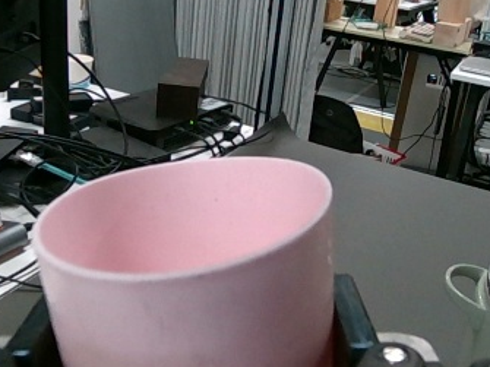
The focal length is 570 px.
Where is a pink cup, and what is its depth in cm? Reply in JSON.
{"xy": [189, 275], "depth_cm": 10.3}
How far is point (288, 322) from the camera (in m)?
0.11
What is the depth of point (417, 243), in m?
0.84
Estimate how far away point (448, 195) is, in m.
1.01
